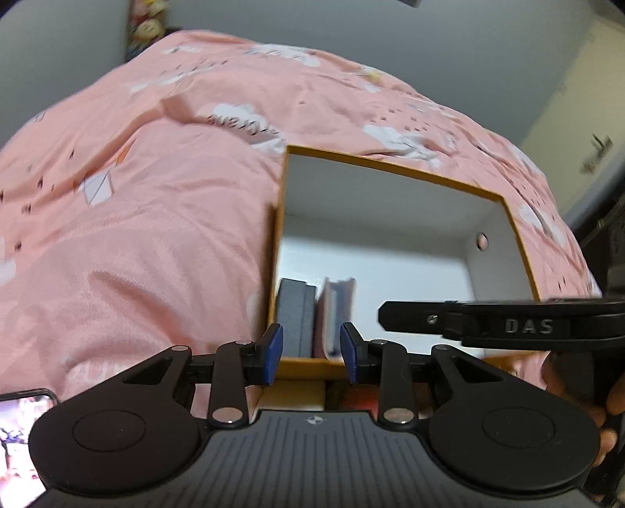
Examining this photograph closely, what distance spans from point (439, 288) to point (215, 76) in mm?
464

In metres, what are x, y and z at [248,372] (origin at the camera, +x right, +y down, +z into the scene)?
(-0.021, 0.038, 0.089)

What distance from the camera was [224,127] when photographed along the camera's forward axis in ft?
1.228

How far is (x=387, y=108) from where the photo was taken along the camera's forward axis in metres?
0.616

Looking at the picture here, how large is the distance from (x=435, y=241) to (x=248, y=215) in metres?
0.261

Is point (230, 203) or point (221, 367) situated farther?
point (230, 203)

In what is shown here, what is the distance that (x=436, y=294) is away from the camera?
345 mm

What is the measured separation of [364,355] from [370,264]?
0.271 m

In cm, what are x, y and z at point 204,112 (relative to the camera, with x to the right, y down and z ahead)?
(-15.7, -21.1, 36.7)

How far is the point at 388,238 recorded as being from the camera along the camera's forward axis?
380mm

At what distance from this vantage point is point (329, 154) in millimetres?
280

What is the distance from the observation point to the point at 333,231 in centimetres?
36.7

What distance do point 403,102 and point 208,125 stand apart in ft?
1.857

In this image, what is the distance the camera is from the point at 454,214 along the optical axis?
35.0cm

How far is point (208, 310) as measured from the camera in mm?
193

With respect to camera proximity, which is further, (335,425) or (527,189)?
(527,189)

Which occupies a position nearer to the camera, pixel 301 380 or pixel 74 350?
pixel 74 350
